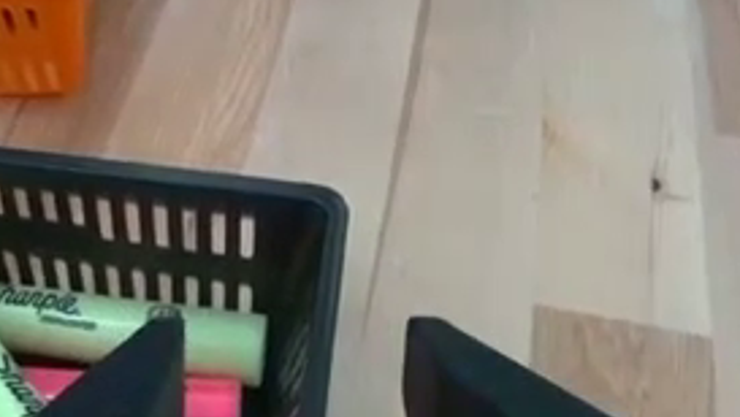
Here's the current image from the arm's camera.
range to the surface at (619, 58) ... 308 mm
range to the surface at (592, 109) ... 293 mm
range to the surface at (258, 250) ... 206 mm
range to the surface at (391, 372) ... 231 mm
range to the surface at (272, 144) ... 272 mm
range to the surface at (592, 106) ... 293 mm
